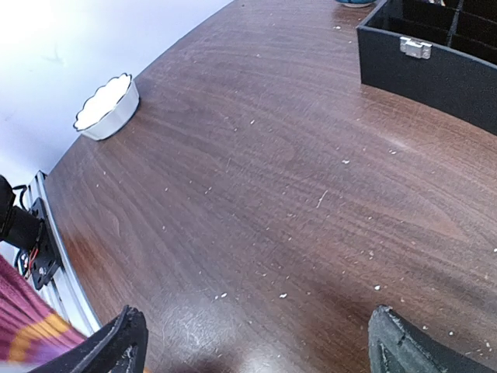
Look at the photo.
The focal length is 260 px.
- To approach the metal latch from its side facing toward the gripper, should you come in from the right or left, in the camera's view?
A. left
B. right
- A
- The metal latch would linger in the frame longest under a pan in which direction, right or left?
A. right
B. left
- A
